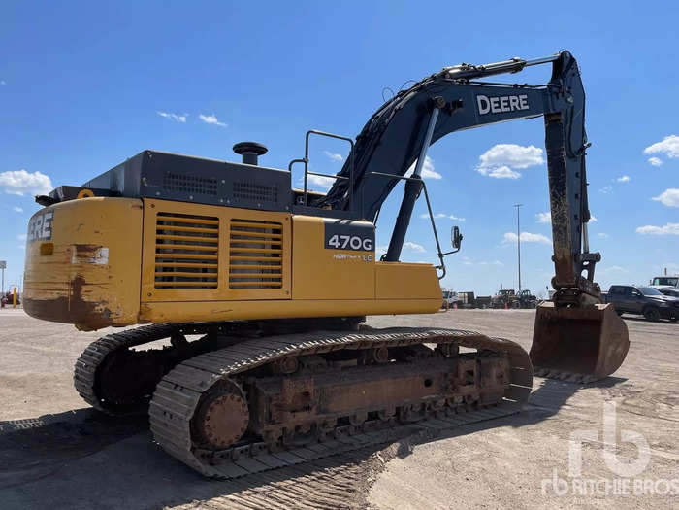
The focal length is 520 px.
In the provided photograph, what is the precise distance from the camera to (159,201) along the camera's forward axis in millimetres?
4781

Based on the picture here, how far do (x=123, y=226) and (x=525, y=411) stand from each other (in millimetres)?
5799

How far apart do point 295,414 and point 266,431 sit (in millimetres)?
334

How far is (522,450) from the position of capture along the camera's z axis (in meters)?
5.51

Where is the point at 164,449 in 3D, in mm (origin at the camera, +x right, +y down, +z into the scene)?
(-1700, 1884, 5062)

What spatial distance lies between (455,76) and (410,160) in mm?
1721

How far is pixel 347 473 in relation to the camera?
4762 millimetres

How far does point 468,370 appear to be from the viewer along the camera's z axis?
7004mm

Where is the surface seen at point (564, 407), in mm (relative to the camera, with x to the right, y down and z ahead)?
(3215, 2180, 7465)

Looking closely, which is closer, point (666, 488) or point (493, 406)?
point (666, 488)

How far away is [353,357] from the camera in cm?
617

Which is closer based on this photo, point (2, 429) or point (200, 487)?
point (200, 487)

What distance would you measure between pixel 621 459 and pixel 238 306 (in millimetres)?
4097

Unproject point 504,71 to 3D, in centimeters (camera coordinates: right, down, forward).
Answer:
(283, -314, 892)

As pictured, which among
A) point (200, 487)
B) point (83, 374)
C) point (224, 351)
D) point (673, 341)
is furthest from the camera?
point (673, 341)

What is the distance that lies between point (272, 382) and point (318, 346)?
0.60m

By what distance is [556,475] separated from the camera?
4746 mm

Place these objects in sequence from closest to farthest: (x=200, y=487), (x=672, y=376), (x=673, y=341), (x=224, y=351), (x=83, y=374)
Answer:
(x=200, y=487), (x=224, y=351), (x=83, y=374), (x=672, y=376), (x=673, y=341)

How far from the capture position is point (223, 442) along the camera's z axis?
473 centimetres

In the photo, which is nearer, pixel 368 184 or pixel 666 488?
pixel 666 488

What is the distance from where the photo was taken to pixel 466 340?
271 inches

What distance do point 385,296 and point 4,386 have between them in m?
6.56

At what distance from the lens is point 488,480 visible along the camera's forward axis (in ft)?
15.2
